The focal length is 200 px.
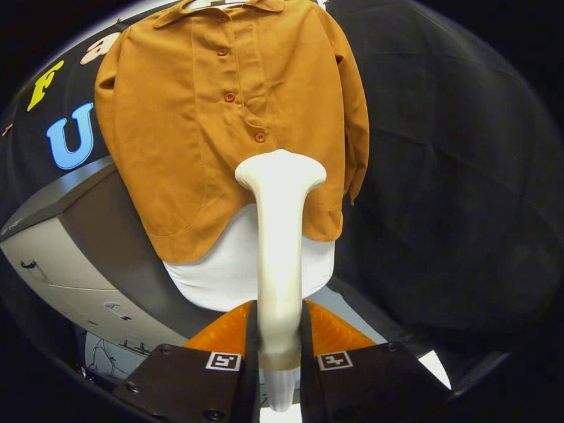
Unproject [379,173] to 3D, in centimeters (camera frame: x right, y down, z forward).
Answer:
(36.3, -16.3, 69.1)

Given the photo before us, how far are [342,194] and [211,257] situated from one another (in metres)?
0.263

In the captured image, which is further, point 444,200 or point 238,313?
point 444,200

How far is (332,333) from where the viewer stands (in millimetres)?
90

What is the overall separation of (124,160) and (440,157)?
73.1cm

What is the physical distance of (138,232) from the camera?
0.309 m

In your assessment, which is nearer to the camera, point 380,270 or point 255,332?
point 255,332

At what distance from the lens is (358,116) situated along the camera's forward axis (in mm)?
313

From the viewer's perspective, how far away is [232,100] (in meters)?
0.246

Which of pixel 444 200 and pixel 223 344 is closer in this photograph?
pixel 223 344

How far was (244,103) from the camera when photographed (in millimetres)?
253

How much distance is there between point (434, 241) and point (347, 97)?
54.7 centimetres

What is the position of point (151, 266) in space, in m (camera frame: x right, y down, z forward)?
(-0.268, 0.129, 0.346)

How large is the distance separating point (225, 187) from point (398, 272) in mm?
723

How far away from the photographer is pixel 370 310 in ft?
2.620

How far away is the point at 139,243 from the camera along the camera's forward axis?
0.314 metres

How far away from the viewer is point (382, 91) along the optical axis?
21.72 inches
